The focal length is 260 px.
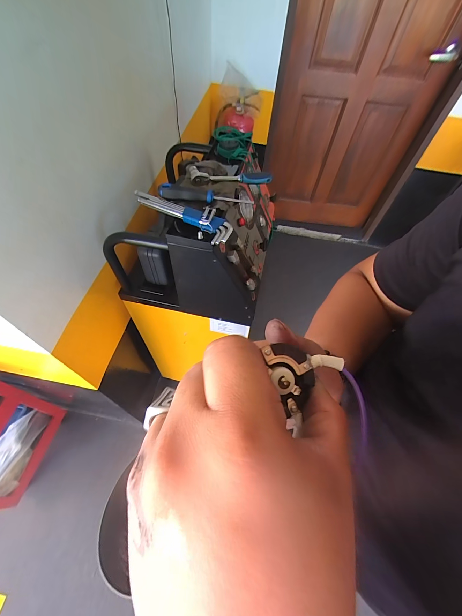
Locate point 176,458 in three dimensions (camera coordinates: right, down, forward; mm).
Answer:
(-17, 46, 80)

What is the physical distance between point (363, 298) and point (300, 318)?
180.7 cm

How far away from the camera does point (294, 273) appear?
7.102ft

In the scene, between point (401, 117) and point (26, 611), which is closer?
point (26, 611)

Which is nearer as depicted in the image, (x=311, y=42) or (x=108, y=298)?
(x=108, y=298)

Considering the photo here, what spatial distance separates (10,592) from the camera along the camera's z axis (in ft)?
2.970

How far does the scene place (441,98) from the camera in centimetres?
127.0

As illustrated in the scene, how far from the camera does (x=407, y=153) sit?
1488 mm

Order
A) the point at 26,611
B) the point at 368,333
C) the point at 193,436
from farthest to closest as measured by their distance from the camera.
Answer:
the point at 26,611
the point at 368,333
the point at 193,436

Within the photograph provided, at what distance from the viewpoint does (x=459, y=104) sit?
1.152 meters

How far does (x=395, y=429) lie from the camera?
220mm

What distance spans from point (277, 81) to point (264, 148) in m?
0.300

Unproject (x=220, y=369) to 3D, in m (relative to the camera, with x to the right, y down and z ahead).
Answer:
(-0.004, 0.023, 0.096)

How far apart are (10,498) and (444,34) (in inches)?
98.46

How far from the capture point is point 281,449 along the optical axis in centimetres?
8.0

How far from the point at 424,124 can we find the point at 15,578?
8.626ft

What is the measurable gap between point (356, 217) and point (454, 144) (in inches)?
24.24

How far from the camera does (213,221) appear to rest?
49.5 centimetres

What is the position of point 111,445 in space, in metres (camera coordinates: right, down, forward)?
(-0.530, 0.610, 1.162)

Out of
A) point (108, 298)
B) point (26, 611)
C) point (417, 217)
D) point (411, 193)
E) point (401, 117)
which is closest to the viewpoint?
point (108, 298)

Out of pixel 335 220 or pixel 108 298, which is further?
pixel 335 220

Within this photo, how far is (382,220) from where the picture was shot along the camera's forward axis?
1.760m

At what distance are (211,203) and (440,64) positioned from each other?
4.974ft
